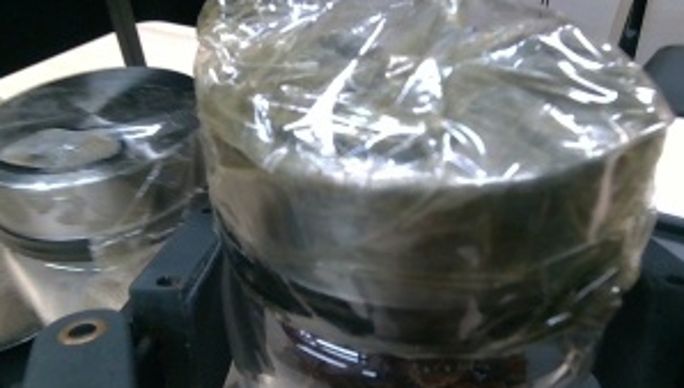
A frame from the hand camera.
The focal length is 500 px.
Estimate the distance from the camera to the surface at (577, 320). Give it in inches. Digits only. 3
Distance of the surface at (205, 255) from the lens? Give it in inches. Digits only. 3
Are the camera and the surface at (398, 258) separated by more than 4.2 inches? No.
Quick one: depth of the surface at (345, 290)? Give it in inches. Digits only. 3
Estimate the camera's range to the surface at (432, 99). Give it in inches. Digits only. 3
